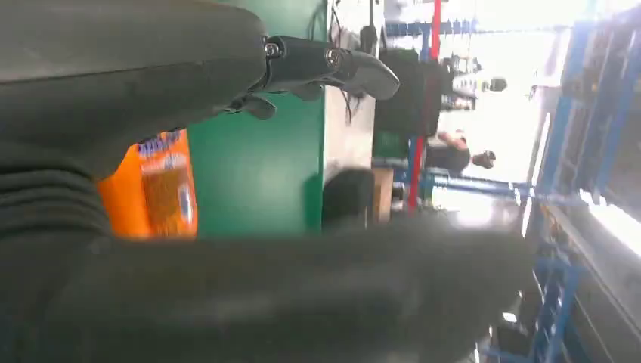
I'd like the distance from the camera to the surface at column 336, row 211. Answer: 981 mm
